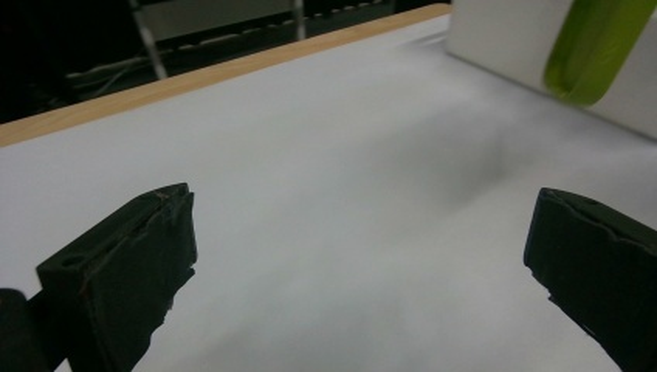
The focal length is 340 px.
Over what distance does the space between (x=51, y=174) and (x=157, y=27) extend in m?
1.47

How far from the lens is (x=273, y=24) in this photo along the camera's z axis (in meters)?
2.20

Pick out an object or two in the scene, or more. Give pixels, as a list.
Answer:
- case (592, 47)

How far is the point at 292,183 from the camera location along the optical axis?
0.902 ft

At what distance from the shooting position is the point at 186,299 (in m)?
0.20

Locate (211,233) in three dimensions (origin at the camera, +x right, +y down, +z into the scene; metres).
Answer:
(-0.084, 0.033, 0.240)

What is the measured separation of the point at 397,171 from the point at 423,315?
0.407 ft

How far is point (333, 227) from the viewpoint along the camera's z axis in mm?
242

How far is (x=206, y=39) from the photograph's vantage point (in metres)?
2.05

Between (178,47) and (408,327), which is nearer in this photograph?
(408,327)

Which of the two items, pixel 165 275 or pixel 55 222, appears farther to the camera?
pixel 55 222

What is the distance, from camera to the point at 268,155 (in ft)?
0.99

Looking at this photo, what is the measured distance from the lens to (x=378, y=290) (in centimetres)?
20.6

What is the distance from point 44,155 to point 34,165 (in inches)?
0.53

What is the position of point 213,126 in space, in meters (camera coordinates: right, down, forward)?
(-0.116, -0.061, 0.338)

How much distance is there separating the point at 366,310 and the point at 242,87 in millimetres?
300

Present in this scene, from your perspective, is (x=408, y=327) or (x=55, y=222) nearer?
(x=408, y=327)

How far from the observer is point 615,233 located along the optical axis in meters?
0.07
